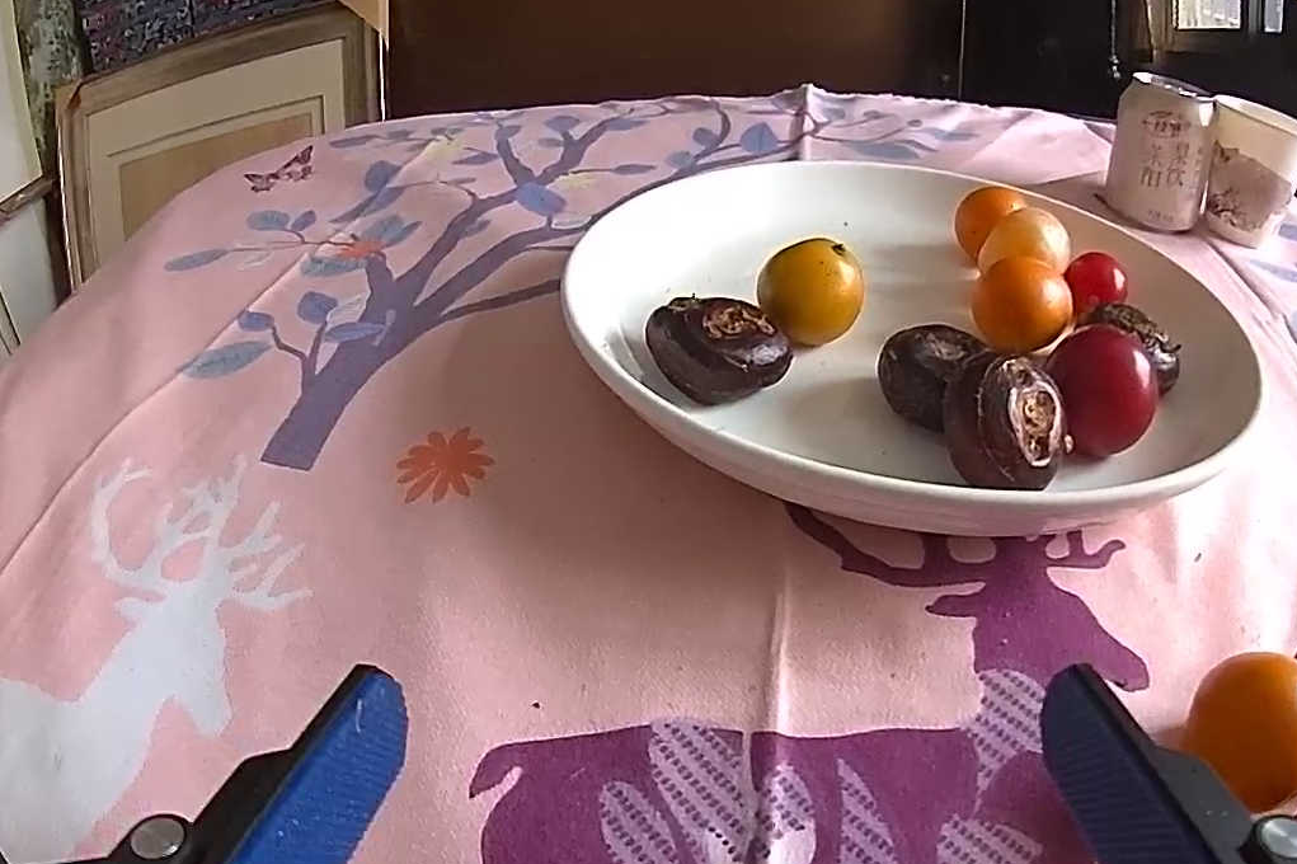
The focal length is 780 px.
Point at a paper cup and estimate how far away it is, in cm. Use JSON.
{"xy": [1256, 146], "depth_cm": 36.0}
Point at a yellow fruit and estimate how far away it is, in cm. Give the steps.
Location: (812, 289)
Opposite edges: (782, 250), (847, 331)
Span in pixels = sqrt((847 - 782)**2 + (331 - 250)**2) = 104 px
Physical span ~ 3.6 cm
Depth = focal length * physical span / span in pixels = 780 * 3.6 / 104 = 27.0 cm
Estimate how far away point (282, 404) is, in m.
0.263
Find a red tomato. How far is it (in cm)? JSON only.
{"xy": [1102, 370], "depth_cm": 21.4}
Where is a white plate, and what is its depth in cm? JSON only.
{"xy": [875, 209], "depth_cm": 36.8}
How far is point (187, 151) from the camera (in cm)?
96.7
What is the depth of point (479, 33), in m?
1.007
